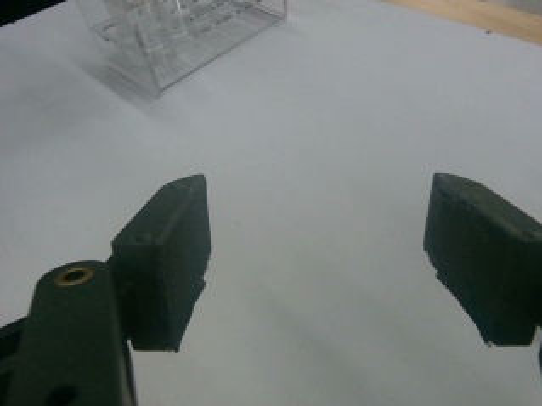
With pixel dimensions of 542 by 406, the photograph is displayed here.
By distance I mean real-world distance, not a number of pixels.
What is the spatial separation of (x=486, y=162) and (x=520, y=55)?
5.26 inches

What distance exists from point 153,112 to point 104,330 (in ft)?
0.822

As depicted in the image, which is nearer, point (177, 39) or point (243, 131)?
point (243, 131)

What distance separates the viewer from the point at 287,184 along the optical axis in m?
0.228

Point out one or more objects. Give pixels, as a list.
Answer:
- clear rack [179, 34]

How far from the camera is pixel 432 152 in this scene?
23.4 centimetres

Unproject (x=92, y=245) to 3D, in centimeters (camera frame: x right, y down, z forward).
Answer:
(-10.0, 2.4, 21.4)

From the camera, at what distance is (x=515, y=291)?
7.1 cm

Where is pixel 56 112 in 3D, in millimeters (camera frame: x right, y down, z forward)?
(-165, -70, 295)

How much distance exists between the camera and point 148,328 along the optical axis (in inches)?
2.96

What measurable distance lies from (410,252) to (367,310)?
0.041 metres

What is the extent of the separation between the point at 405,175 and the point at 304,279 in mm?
93

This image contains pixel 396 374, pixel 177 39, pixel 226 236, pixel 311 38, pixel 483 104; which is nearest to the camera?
pixel 396 374

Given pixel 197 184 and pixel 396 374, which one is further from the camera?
pixel 396 374

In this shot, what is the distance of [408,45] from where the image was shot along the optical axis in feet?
1.024

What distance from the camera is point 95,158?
258mm

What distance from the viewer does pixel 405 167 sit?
22.8 centimetres

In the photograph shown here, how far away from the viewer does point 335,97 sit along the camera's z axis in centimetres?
27.7
